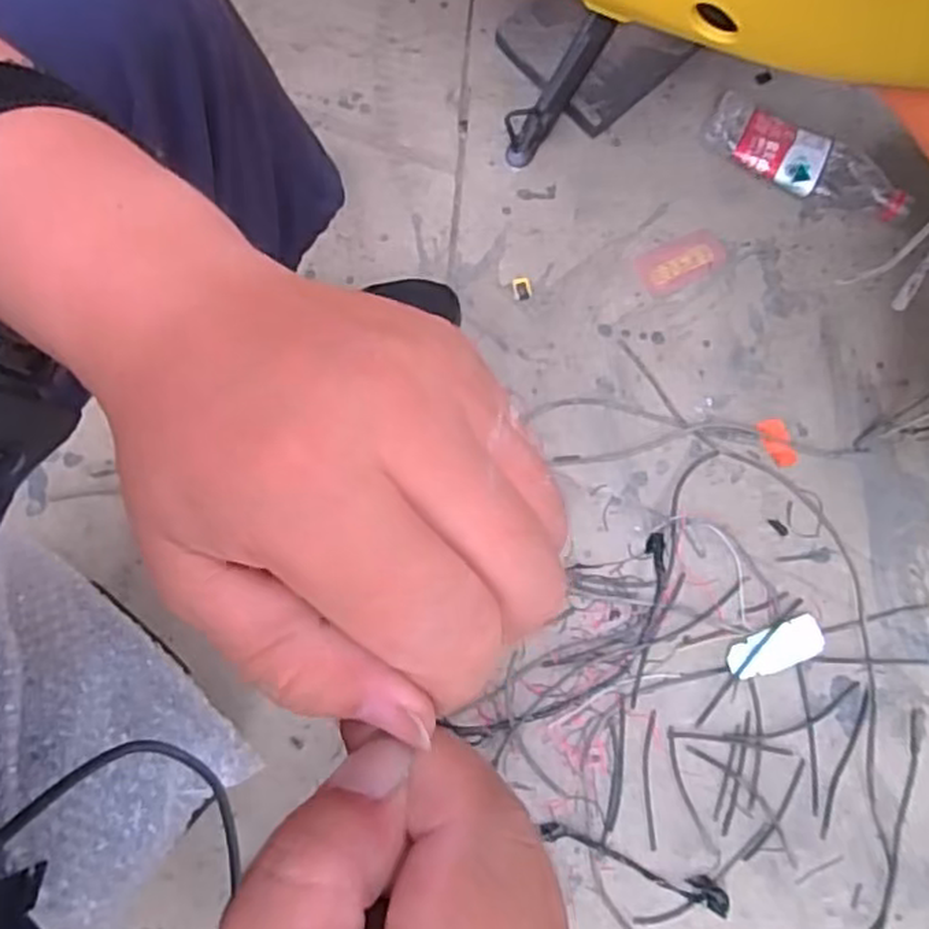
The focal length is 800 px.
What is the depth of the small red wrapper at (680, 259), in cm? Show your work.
Edge pixels: (642, 281), (719, 242)
Real size ≈ 8.8 cm
Size in pixels = √((719 - 642)² + (281 - 242)²) = 86 px
Depth = focal length · real size / size in pixels = 800 · 8.8 / 86 = 81.9 cm
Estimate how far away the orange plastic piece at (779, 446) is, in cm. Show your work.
Edge pixels: (768, 419), (786, 467)
Real size ≈ 5.1 cm
Size in pixels = √((786 - 768)² + (467 - 419)²) = 51 px
Depth = focal length · real size / size in pixels = 800 · 5.1 / 51 = 80.0 cm
